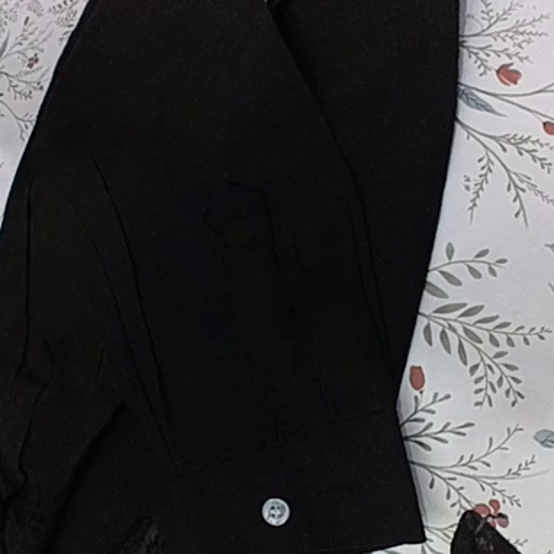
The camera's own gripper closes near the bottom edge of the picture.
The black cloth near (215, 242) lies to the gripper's left.
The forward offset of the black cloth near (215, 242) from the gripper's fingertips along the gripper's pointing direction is 6 inches.
